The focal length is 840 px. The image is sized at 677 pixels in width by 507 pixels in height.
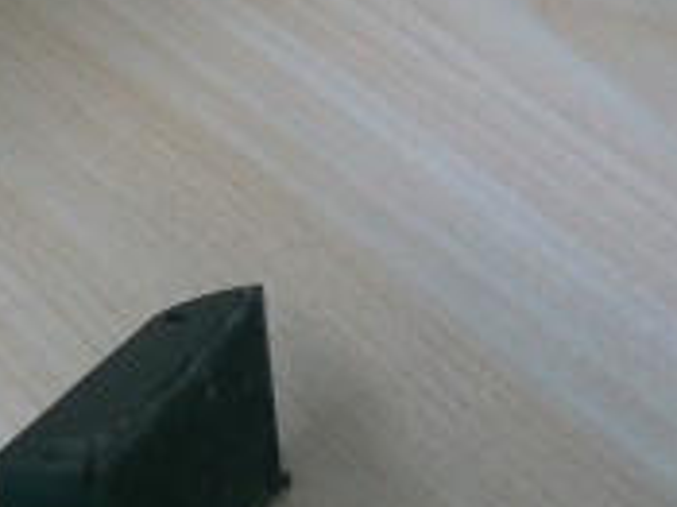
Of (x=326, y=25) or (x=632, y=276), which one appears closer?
(x=632, y=276)

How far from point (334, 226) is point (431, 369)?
0.027 meters

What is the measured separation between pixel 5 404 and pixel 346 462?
0.045 metres

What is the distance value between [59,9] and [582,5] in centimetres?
8.7

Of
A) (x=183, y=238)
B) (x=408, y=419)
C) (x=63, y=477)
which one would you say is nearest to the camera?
(x=63, y=477)

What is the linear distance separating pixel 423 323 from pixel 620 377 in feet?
0.088

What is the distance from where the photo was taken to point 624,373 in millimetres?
103

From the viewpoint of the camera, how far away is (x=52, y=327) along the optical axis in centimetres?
12.2

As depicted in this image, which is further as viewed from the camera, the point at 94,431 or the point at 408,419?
the point at 408,419

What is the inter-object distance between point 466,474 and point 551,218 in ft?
0.127

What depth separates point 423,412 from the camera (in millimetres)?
106

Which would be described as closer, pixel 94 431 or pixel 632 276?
pixel 94 431

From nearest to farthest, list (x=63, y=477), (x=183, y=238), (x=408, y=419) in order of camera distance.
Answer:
(x=63, y=477), (x=408, y=419), (x=183, y=238)

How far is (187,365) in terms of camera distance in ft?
0.252

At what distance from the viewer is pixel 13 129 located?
142 mm

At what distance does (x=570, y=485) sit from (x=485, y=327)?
0.94 inches

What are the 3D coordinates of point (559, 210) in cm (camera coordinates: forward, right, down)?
(11.7, 3.1, -0.6)

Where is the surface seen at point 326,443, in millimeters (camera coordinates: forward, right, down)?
(106, -1, 24)

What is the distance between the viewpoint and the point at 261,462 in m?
0.096

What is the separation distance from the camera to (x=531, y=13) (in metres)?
0.137

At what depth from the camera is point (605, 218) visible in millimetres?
115

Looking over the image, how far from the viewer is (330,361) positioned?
112 millimetres

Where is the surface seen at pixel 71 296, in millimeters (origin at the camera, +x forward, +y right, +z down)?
(124, -35, 6)
